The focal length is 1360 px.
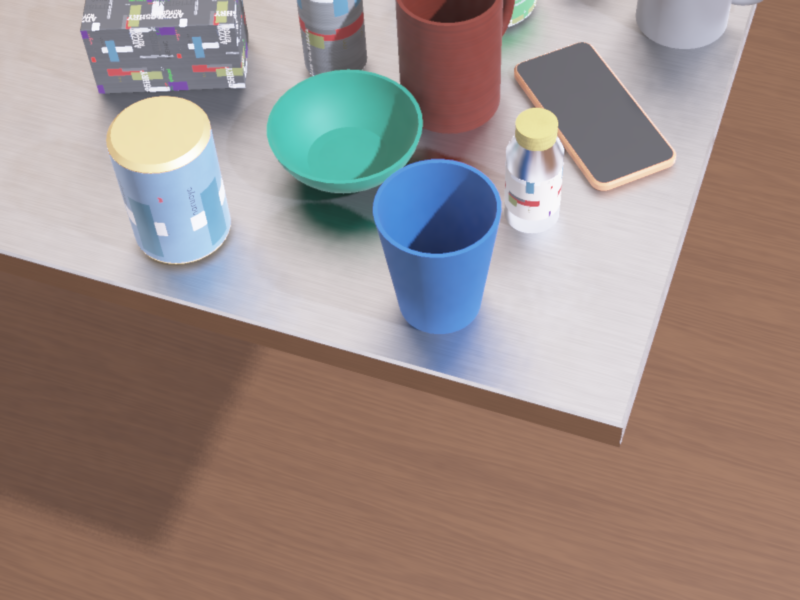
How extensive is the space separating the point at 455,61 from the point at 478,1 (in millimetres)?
73

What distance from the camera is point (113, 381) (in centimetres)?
175.7

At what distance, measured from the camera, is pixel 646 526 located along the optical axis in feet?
5.26

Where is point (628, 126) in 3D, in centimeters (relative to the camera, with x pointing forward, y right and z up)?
(108.5, 18.2, 13.8)

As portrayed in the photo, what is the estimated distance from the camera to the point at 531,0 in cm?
116.4

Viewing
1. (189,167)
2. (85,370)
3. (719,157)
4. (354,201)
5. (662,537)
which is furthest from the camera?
(719,157)

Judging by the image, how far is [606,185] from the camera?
3.449 feet

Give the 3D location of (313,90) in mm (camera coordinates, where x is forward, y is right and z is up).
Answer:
(1092, -69, 168)

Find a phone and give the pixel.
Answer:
[595, 116]

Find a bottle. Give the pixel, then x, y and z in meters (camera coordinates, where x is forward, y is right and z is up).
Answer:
(533,172), at (0.980, 0.096, 0.092)

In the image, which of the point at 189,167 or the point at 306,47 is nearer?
the point at 189,167

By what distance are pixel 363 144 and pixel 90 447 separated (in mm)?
769

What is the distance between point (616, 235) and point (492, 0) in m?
0.21

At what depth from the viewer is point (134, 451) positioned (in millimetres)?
1693

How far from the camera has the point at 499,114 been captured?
1.11 metres

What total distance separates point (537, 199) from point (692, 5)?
239 mm

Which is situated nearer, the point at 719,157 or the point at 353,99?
the point at 353,99

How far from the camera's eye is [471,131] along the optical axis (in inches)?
43.32

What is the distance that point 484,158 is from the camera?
1082 millimetres
